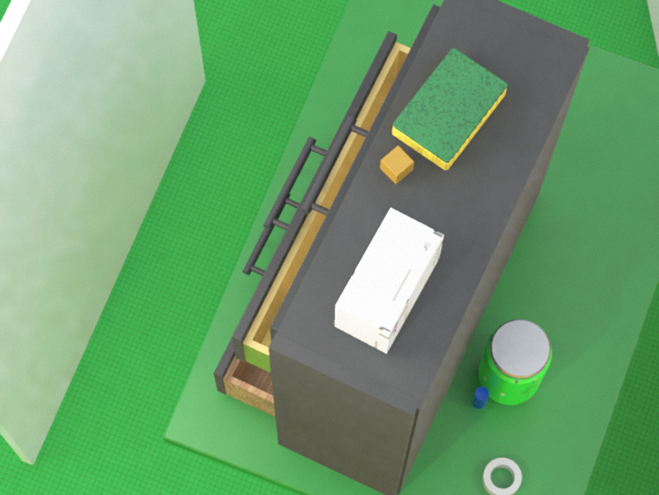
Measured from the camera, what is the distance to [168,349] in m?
3.06

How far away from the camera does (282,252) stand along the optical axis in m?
2.03

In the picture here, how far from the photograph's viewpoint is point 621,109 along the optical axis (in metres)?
2.47

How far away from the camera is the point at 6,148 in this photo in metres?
2.23

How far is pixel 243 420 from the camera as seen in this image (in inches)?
91.64

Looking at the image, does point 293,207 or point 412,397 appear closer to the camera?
point 412,397

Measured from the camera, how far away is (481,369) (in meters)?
2.30

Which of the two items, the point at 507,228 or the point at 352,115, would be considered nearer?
the point at 507,228

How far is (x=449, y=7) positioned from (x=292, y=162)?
1.706 feet

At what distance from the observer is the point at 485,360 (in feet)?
7.38

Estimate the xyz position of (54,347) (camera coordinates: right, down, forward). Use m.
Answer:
(-0.445, 0.162, 2.848)

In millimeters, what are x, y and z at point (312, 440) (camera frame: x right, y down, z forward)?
(-21, 241, 2194)

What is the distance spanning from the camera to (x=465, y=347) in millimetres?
2303

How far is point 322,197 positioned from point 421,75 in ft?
0.69

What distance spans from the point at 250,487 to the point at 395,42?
109.5cm

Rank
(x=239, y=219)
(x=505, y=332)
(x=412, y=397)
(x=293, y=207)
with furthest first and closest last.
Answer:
(x=239, y=219) > (x=293, y=207) > (x=505, y=332) > (x=412, y=397)

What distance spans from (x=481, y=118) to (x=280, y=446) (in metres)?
0.62
